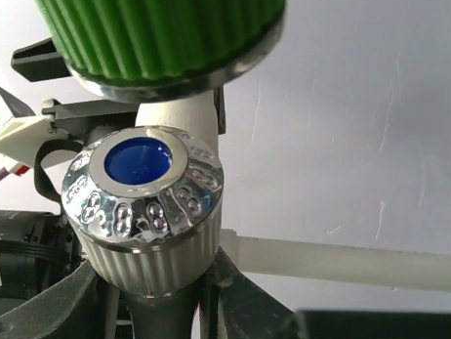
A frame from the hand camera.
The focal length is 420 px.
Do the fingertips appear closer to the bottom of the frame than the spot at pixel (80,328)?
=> No.
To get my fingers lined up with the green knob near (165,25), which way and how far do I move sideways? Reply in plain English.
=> The horizontal offset in the image from the tool tip to the green knob near (165,25) is 0.5 centimeters to the right.
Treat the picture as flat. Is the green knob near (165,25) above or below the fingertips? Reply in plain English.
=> The green knob near (165,25) appears above the fingertips in the picture.
